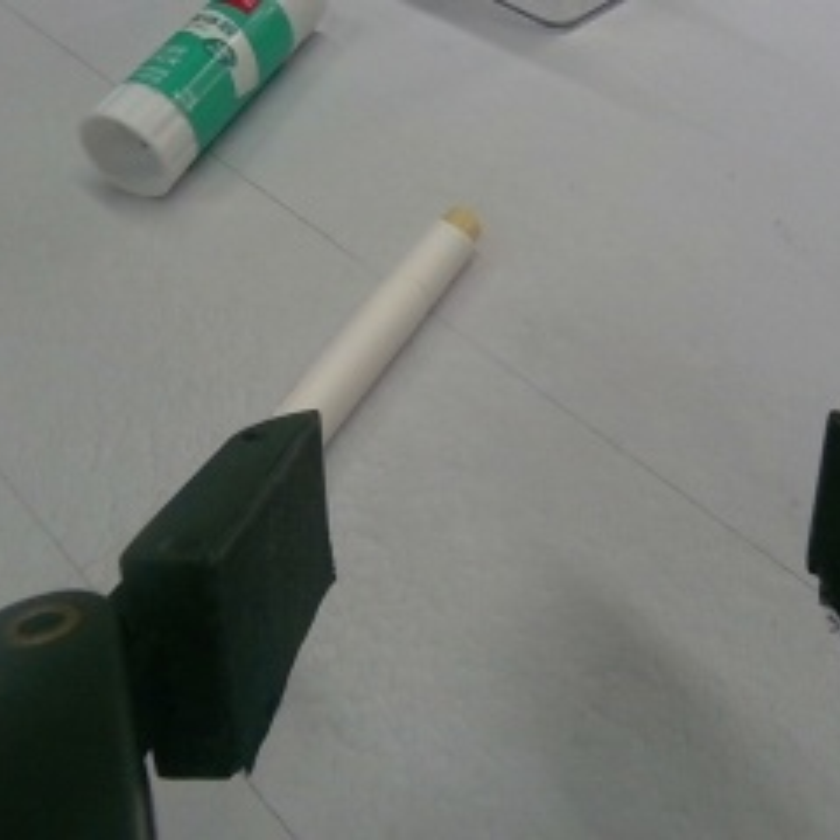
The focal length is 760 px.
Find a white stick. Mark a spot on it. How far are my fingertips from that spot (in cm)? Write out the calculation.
Where the fingertips would meet: pixel (562, 463), depth ~ 11.2 cm
White stick: pixel (330, 390), depth ~ 15.6 cm
Ahead = object depth - fingertip depth = 15.6 - 11.2 = 4.4 cm
Right of the fingertips ~ -4.4 cm
Down from the fingertips ~ -1.2 cm
Straight-line distance = sqrt(ahead**2 + right**2 + down**2) = sqrt(4.4**2 + (-4.4)**2 + (-1.2)**2) = 6.3 cm
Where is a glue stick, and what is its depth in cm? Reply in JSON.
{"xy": [166, 113], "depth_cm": 19.3}
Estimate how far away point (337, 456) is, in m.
0.160
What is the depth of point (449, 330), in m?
0.180
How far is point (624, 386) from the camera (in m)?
0.172
